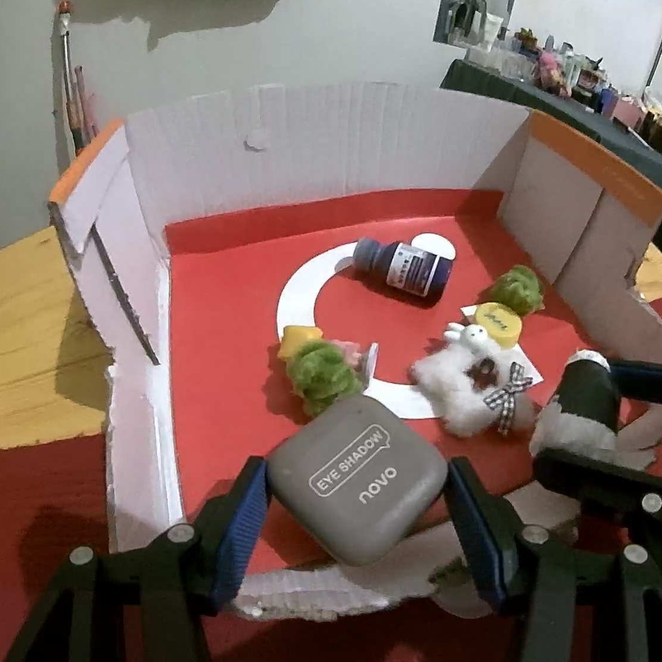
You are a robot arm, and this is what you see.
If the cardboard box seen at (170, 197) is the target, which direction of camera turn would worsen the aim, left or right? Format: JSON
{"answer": "right"}
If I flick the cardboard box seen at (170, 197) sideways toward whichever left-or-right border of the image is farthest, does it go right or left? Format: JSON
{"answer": "right"}
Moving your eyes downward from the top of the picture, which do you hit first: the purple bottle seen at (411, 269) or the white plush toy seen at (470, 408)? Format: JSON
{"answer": "the purple bottle"}
